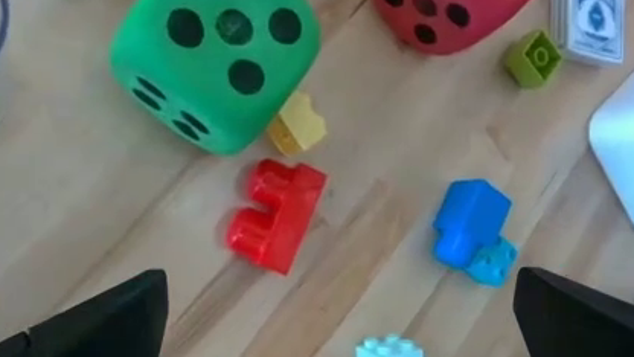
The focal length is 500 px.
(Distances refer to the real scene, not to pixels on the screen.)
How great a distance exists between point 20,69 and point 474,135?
0.303 m

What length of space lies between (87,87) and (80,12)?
0.136ft

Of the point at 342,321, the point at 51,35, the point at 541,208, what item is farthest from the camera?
the point at 541,208

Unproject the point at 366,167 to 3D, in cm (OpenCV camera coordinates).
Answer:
(3.3, -0.7, 34.0)

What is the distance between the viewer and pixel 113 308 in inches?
3.22

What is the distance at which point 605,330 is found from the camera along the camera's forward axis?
8.0 cm

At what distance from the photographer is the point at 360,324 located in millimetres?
330

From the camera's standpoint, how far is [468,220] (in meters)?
0.334

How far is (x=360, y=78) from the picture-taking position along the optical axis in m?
0.342

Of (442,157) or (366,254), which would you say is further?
(442,157)

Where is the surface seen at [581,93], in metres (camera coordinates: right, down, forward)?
(0.226, -0.072, 0.431)

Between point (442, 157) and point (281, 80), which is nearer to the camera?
point (281, 80)

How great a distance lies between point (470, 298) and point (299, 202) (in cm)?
16.9

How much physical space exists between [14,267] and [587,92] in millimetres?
449

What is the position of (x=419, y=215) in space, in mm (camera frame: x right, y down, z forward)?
(73, 27, 355)

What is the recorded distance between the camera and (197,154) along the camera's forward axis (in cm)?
29.2

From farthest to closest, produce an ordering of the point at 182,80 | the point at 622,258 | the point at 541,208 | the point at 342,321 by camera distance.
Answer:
the point at 622,258
the point at 541,208
the point at 342,321
the point at 182,80

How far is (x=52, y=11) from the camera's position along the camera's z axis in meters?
0.265

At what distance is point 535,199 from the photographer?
402mm

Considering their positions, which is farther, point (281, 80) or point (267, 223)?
point (267, 223)

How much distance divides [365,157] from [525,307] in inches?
9.40

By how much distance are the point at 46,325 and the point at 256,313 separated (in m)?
0.234

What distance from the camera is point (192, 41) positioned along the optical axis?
0.216 meters
